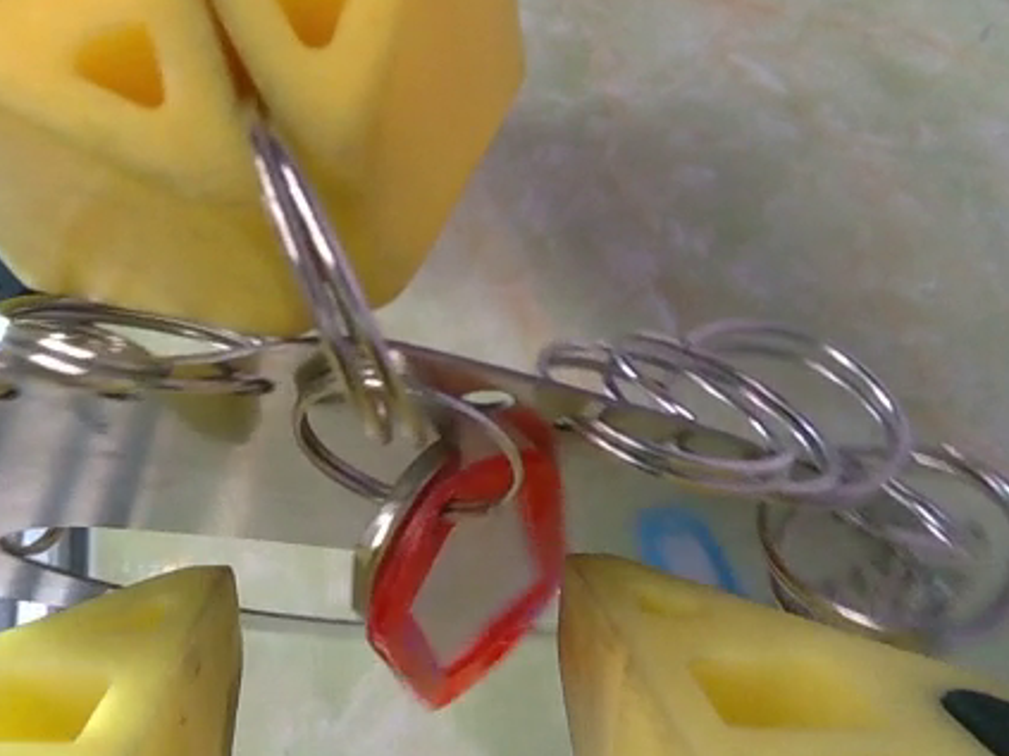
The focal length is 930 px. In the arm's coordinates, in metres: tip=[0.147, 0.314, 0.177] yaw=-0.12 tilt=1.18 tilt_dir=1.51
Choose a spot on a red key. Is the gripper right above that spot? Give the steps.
Red key: pixel (459, 564)
Going straight down, the gripper lands at: (398, 606)
Gap right in the image ≈ 0.007 m
Gap up in the image ≈ 0.002 m
Image right, in the arm's axes = (cos(yaw), sin(yaw)) = (cos(-0.12), sin(-0.12)) = (0.993, -0.120)
Image up, in the arm's axes = (-sin(yaw), cos(yaw)) = (0.120, 0.993)
Move = gap right × image right + gap up × image up = 0.007 × (0.993, -0.120) + 0.002 × (0.120, 0.993) = (0.007, 0.001) m
New position = tip + move = (0.147, 0.314) + (0.007, 0.001) = (0.154, 0.315) m
Distance to move = √(0.007² + 0.001²) = 0.007 m
Lined up (within 0.02 m)? 0.007 < 0.02, so yes
